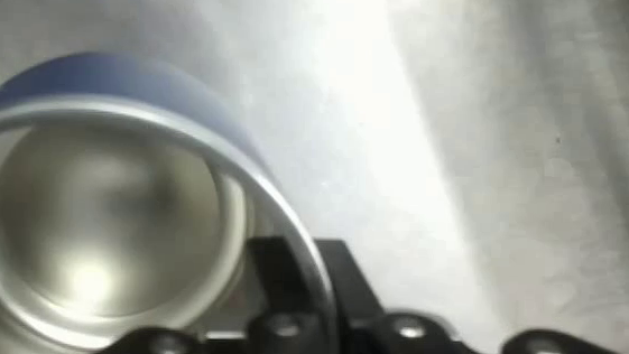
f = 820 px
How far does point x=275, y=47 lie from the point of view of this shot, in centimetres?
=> 32.4 cm
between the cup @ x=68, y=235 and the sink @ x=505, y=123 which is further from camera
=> the sink
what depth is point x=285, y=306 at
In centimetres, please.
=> 14.0 cm
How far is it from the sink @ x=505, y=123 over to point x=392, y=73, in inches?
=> 1.9 in
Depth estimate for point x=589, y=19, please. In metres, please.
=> 0.336 m
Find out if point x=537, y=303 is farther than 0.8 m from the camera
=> no
